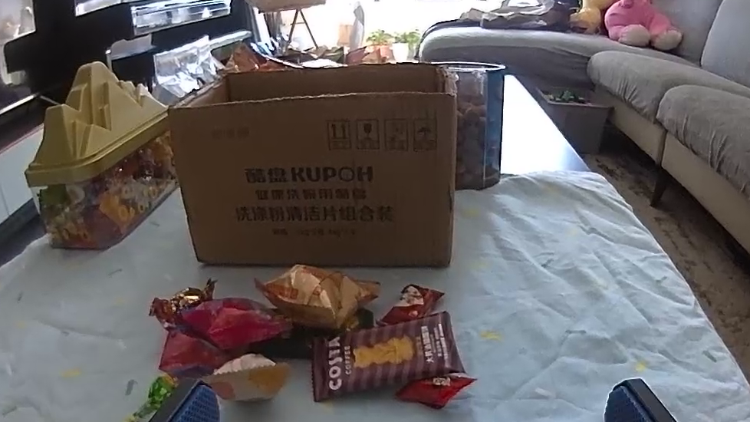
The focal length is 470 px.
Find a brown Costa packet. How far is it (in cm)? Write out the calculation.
Location: (399, 354)
Opposite edges: (312, 372), (455, 342)
Apparent size = √((455 − 312)² + (372 − 342)²) = 146 px
Real size ≈ 9.4 cm
Distance = focal length × real size / apparent size = 470 × 9.4 / 146 = 30.3 cm
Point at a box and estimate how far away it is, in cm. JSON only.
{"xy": [322, 167], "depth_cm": 35.9}
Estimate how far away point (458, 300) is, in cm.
36.7
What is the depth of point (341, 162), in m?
0.36
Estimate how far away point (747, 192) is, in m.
0.84
